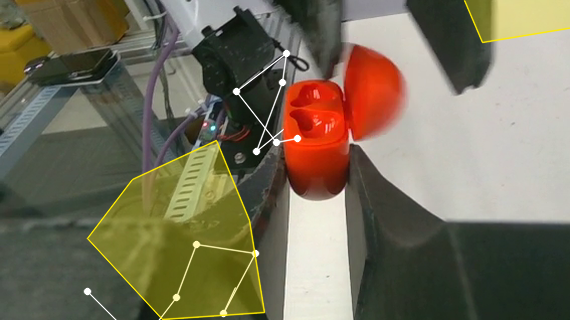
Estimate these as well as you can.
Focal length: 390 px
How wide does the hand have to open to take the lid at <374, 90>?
Approximately 2.1 cm.
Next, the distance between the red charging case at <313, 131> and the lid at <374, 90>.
approx 2.3 cm
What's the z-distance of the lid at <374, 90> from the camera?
About 11.1 cm.
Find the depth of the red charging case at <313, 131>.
About 12.0 cm.
